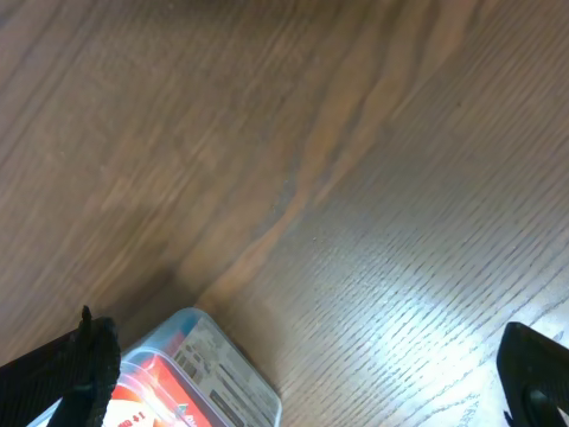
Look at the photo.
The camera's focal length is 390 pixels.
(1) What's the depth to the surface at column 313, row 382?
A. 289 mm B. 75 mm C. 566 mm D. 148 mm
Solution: A
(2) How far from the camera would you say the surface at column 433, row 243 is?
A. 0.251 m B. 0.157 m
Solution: A
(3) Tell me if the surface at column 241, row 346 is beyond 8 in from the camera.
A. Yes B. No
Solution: A
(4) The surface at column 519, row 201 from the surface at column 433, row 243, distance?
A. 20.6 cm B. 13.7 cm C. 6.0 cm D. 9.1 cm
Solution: C
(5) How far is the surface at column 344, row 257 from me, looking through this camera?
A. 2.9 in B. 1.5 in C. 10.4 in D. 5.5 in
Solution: C
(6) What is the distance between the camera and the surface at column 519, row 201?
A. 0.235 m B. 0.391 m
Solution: A
